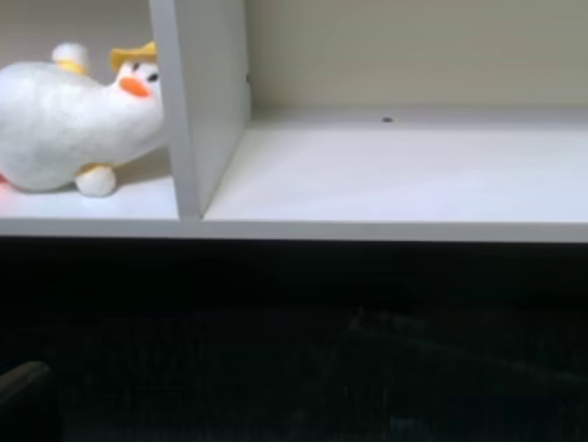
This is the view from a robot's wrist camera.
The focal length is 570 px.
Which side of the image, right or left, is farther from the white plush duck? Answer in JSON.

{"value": "right"}

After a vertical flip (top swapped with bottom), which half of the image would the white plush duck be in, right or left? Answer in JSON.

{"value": "left"}

